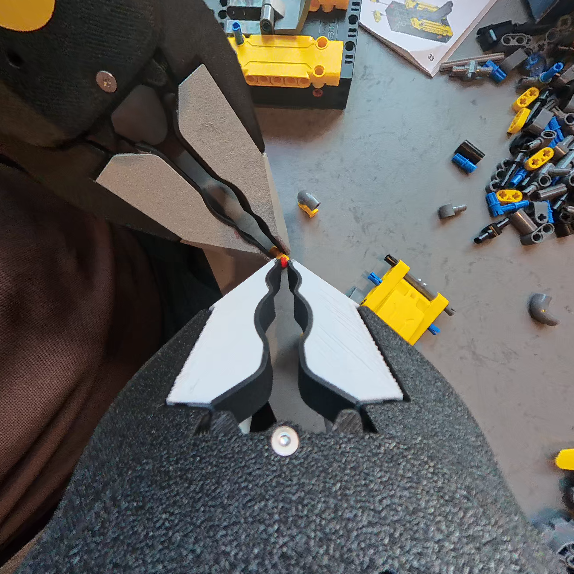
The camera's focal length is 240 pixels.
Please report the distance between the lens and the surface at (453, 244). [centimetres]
Depth: 16.3 centimetres.
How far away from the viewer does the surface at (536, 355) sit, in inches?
Maybe 6.2 inches.
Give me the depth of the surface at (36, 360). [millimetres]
163 millimetres or so.
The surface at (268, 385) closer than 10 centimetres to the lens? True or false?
True.
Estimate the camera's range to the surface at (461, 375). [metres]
Somewhere near 0.160 metres.
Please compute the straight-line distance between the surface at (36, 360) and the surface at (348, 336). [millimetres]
approx 210 millimetres
